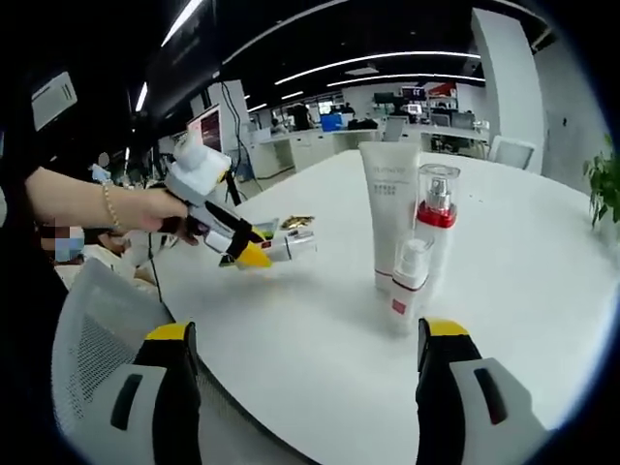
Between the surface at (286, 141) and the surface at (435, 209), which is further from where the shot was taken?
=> The surface at (286, 141)
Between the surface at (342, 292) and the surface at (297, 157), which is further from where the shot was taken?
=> The surface at (297, 157)
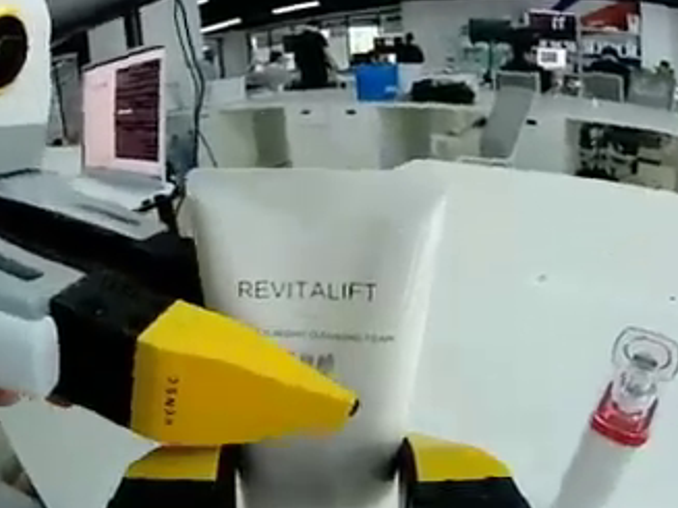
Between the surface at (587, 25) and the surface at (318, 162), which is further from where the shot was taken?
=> The surface at (587, 25)
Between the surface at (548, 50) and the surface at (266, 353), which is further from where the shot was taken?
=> The surface at (548, 50)
